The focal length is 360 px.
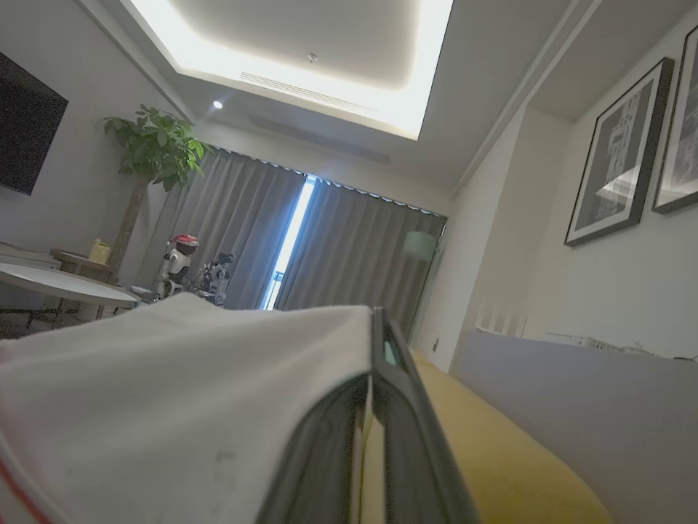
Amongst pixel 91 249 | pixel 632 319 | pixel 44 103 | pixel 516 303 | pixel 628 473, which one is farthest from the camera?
pixel 91 249

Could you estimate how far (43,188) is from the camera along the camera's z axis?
106.27 inches

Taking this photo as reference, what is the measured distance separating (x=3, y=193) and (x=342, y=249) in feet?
8.879

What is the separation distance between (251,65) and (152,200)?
1695 mm

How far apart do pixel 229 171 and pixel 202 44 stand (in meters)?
1.302

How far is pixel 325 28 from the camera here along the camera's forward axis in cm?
239.7

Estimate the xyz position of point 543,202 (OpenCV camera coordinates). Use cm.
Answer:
(104.4, -31.9, 189.4)

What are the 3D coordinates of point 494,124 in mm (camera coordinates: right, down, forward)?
(1033, -974, 2555)

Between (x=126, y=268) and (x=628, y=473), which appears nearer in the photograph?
(x=628, y=473)

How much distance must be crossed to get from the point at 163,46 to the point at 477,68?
8.266ft

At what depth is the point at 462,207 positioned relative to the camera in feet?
10.092

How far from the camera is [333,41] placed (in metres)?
2.481

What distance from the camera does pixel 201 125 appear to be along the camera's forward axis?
4.075m

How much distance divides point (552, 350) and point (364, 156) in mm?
3254

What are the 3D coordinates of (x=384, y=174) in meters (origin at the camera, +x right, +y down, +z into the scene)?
(0.386, -0.926, 3.874)

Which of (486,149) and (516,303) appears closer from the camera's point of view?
(516,303)

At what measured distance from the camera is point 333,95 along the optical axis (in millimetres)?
3056

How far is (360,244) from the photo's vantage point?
155.13 inches

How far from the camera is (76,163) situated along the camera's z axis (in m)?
2.910

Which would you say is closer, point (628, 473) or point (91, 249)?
point (628, 473)

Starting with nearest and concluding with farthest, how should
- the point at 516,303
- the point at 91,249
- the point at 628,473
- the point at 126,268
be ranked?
1. the point at 628,473
2. the point at 516,303
3. the point at 91,249
4. the point at 126,268

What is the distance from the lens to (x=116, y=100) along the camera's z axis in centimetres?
311.9

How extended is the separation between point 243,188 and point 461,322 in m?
3.048
